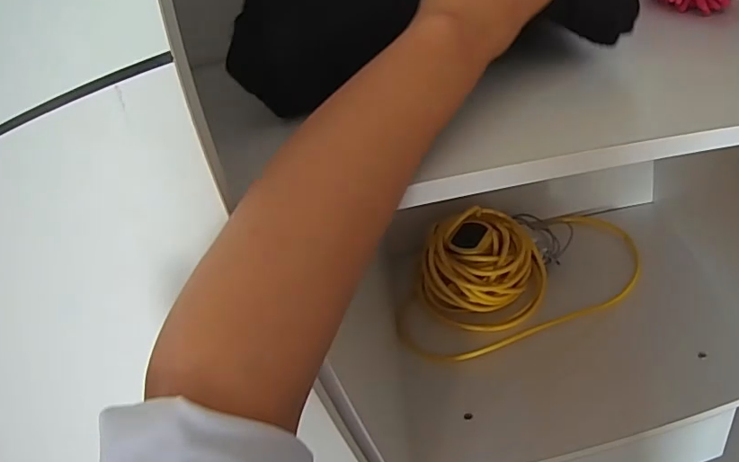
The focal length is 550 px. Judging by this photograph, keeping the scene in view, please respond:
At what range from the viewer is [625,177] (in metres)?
0.72

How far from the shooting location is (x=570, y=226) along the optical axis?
0.67 meters

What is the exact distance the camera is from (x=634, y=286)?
0.60 meters

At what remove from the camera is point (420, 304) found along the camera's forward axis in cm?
65.9

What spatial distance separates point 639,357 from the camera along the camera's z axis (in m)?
0.51

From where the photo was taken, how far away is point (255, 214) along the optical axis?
207 mm

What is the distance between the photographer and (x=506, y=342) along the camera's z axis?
0.59 meters

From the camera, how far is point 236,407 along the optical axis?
175 millimetres
